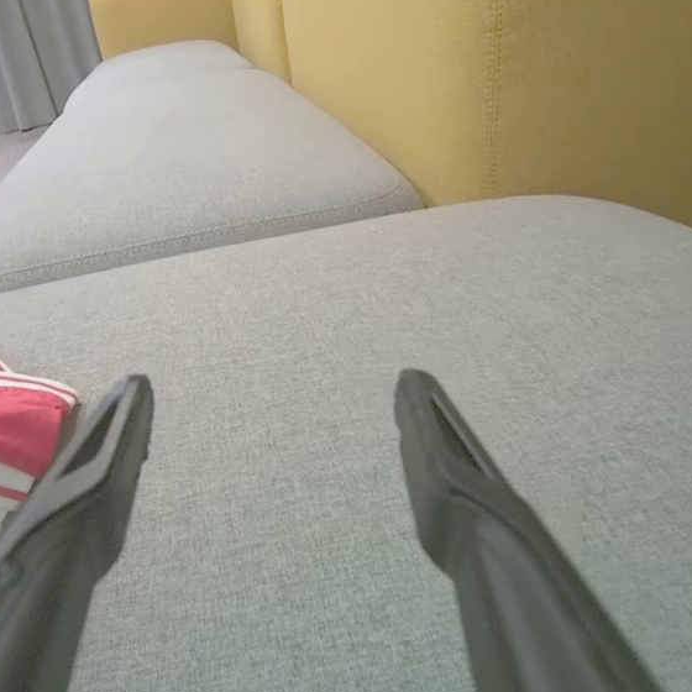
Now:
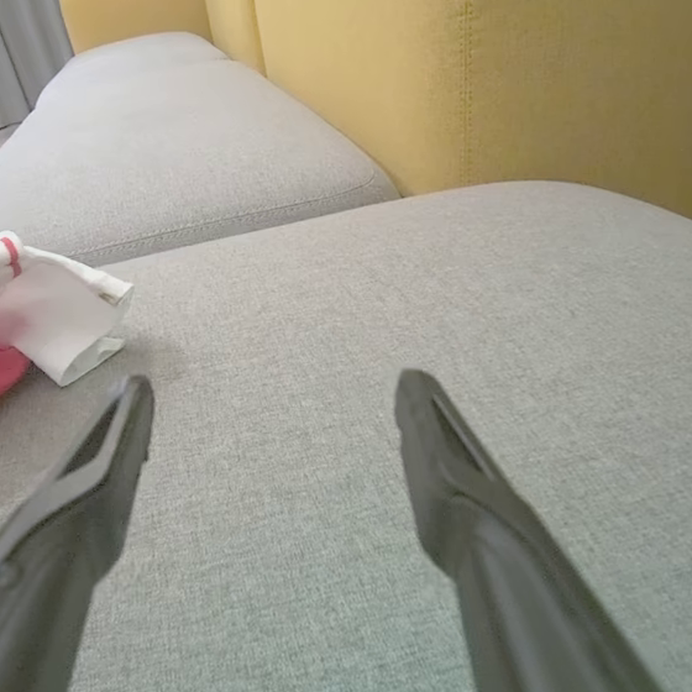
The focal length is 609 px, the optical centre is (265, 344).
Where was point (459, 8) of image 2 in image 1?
[488, 24]
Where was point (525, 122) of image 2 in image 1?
[551, 138]
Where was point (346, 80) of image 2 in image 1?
[373, 92]
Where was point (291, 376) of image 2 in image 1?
[319, 372]
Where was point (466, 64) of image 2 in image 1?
[494, 79]
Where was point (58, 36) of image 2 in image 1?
[87, 41]
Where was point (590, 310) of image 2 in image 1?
[611, 320]
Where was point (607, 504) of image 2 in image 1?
[625, 501]
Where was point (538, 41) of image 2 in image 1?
[565, 59]
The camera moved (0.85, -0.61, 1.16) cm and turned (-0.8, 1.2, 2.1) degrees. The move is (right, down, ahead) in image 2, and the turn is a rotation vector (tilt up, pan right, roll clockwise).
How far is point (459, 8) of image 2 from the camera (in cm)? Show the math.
Match in image 1: (488, 24)
Lens distortion: small
Corrected for the turn = (488, 24) rotated by (0.8, -1.2, -2.1) degrees = (463, 8)
Shift in x = 463 - 459 = 4 px, too small to triangulate
Depth by eye: about 52.9 cm
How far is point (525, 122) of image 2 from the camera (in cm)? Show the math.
Match in image 1: (551, 138)
Lens distortion: small
Corrected for the turn = (551, 138) rotated by (0.8, -1.2, -2.1) degrees = (529, 120)
Shift in x = 529 - 525 = 4 px, too small to triangulate
Depth by eye: about 56.4 cm
